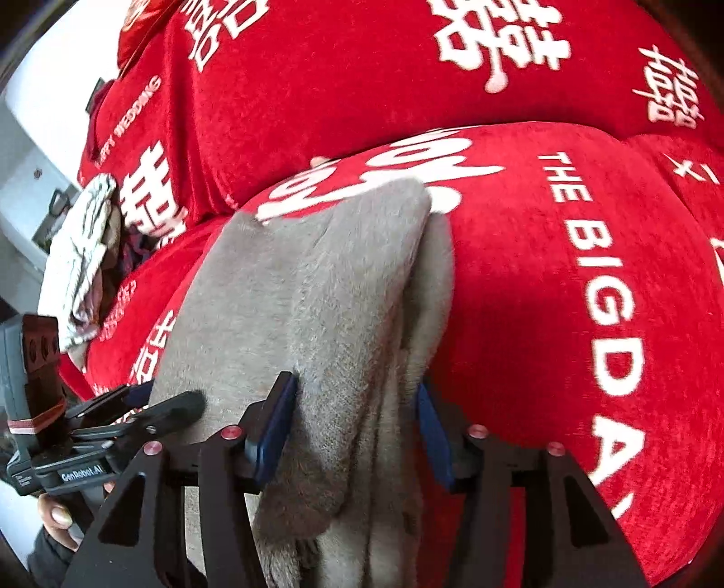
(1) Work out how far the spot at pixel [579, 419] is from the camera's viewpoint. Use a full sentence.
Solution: The estimated depth of the spot at pixel [579, 419] from the camera is 9.0 centimetres.
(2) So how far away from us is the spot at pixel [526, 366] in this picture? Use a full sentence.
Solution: The spot at pixel [526, 366] appears at a camera distance of 11.6 centimetres.
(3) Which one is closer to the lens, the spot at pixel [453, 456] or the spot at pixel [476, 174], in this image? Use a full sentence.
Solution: In the comparison between the spot at pixel [453, 456] and the spot at pixel [476, 174], the closer to the camera is the spot at pixel [453, 456].
